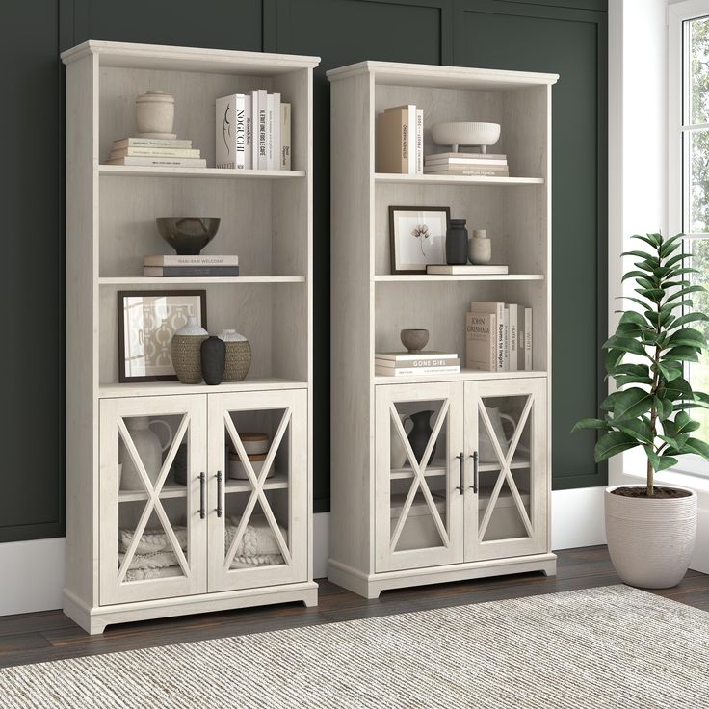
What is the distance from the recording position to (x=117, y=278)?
388cm

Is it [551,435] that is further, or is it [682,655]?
[551,435]

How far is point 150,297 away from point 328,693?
1.68 metres

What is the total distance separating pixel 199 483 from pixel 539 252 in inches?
67.8

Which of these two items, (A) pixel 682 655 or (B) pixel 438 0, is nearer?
(A) pixel 682 655

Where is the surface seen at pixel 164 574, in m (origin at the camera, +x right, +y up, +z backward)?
(-0.68, -0.79, -4.01)

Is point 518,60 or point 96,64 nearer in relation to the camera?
point 96,64

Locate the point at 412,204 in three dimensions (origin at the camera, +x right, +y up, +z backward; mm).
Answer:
(246, 631, -4719)

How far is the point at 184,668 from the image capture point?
138 inches

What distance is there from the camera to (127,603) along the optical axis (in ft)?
12.9

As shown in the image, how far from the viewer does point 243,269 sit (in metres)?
4.43

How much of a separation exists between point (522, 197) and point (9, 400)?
2.26m

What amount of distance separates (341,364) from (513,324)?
762 millimetres

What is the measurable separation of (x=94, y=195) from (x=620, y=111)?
254 cm

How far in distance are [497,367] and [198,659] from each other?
1.78 metres

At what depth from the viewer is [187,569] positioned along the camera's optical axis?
4020 millimetres

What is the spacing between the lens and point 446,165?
4.49m

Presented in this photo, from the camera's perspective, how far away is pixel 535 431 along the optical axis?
4.61m

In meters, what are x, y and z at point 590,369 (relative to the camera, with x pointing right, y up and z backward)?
(1.10, -0.07, -5.22)

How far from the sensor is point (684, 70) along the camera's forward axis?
5.11m

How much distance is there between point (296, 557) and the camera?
421 cm
